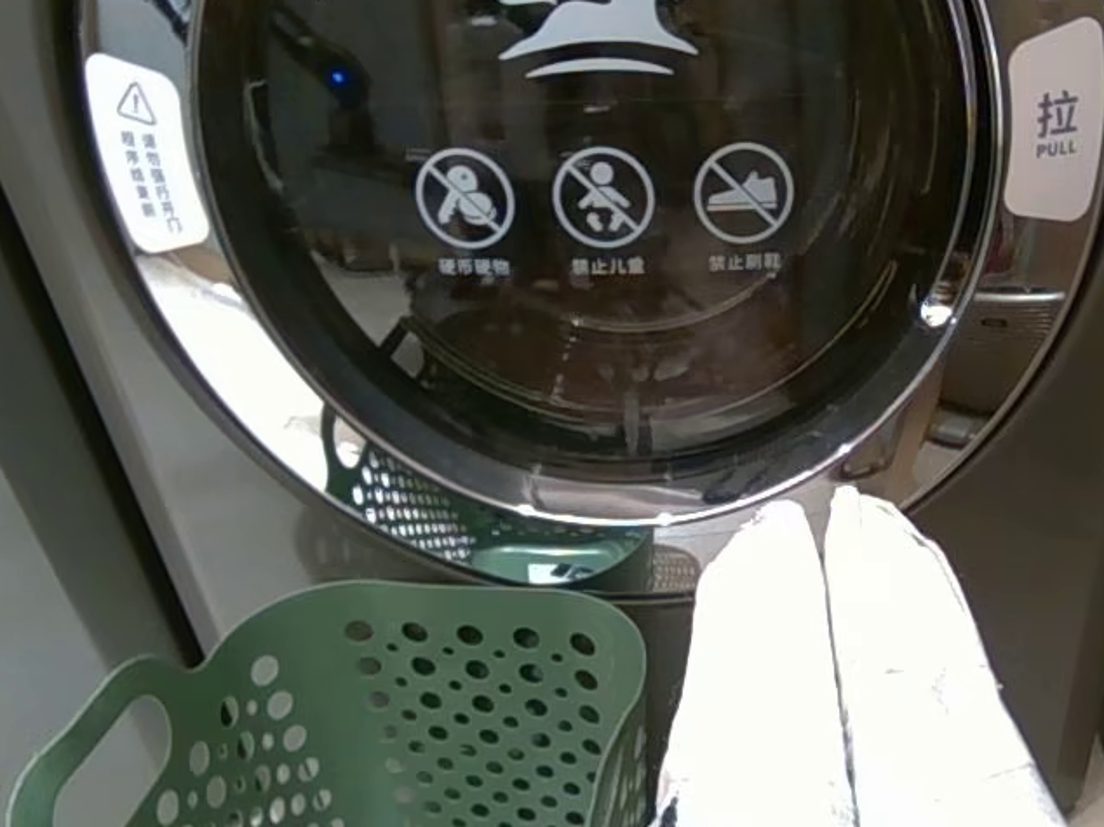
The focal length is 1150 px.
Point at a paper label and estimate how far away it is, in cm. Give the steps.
Location: (1059, 65)
Endpoints: (1054, 220), (1059, 27)
Apparent span = √((1059 - 1054)² + (220 - 27)²) = 193 px
Physical span ≈ 9.3 cm
Depth = focal length · physical span / apparent span = 1150 · 9.3 / 193 = 55.4 cm
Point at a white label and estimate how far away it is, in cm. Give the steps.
Location: (131, 94)
Endpoints: (123, 60), (168, 251)
Apparent span = √((168 - 123)² + (251 - 60)²) = 196 px
Physical span ≈ 9.5 cm
Depth = focal length · physical span / apparent span = 1150 · 9.5 / 196 = 55.7 cm
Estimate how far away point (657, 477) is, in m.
0.70
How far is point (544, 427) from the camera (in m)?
0.69
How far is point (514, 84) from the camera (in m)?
0.57
